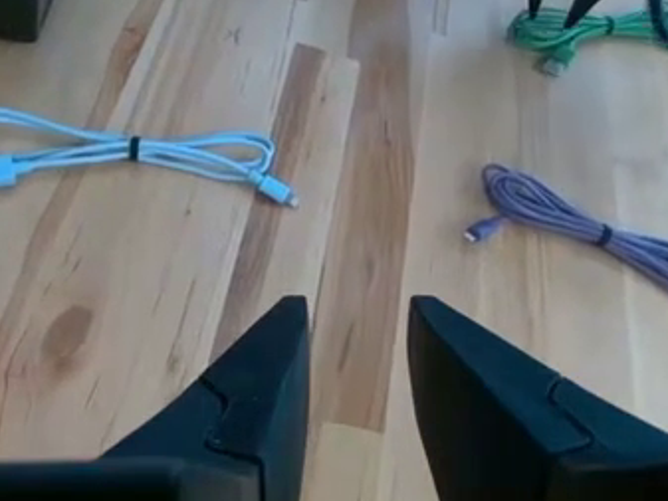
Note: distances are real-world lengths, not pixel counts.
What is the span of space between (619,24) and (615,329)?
0.253 m

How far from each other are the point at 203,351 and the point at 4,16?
0.678ft

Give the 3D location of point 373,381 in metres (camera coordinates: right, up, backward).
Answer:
(0.019, -0.063, -0.319)

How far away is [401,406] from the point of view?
12.50 inches

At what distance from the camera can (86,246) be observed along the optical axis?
0.310 m

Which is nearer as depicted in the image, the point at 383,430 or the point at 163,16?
the point at 383,430

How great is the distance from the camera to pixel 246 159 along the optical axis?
0.356 meters

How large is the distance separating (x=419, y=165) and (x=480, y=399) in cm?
32.4

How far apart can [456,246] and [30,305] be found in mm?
224

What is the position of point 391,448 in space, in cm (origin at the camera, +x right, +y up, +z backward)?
(2.6, -9.2, -30.7)

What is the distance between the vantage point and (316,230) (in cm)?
34.9

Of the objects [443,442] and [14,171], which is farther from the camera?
[14,171]

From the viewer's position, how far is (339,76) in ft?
1.322

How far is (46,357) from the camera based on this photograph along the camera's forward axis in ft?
0.929

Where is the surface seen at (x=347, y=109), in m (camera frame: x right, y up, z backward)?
(0.008, 0.087, -0.393)

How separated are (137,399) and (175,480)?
0.268 metres

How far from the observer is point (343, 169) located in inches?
14.64

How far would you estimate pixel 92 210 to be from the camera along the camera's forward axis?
1.048 ft

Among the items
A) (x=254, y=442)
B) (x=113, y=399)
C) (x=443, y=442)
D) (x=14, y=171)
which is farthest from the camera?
(x=14, y=171)

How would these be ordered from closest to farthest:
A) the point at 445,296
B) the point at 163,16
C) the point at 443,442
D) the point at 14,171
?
the point at 443,442 → the point at 14,171 → the point at 445,296 → the point at 163,16

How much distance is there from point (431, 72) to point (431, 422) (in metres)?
0.365

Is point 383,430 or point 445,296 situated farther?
point 445,296

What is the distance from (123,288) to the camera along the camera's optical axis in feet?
1.006
